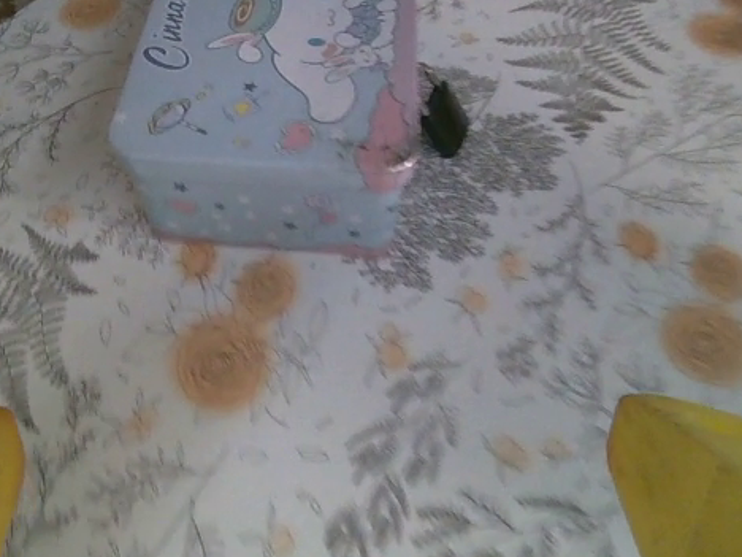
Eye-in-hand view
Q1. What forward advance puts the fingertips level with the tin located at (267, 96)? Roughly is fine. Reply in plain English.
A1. Counting only the direction the gripper points, the tin located at (267, 96) is ahead of the jaw tips by 19cm.

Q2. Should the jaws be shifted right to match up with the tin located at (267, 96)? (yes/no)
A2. No.

